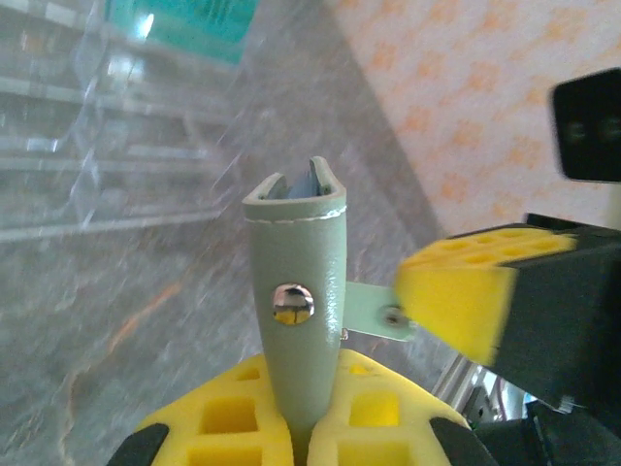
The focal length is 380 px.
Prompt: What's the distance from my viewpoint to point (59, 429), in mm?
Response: 161

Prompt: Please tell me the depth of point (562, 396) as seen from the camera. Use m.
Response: 0.129

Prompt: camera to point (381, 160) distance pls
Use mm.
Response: 569

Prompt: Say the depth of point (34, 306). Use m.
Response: 0.173

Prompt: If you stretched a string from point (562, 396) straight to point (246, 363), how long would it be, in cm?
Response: 11.3

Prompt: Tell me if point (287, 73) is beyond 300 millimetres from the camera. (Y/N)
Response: Y

